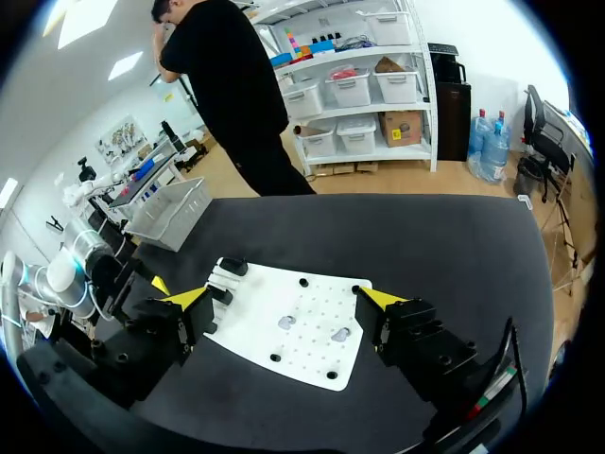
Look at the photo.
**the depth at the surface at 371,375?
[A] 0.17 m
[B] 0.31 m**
[A] 0.17 m

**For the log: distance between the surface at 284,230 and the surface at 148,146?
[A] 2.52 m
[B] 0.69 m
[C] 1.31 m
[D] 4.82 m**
[D] 4.82 m

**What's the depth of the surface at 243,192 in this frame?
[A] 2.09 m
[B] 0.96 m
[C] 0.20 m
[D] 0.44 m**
[A] 2.09 m

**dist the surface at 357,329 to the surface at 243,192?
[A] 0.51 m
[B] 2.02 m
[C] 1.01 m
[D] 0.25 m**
[B] 2.02 m

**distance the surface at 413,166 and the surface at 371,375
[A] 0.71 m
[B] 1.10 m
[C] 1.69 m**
[C] 1.69 m

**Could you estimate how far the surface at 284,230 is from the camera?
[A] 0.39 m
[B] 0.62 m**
[A] 0.39 m

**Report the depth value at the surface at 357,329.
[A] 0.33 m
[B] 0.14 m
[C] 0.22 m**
[C] 0.22 m

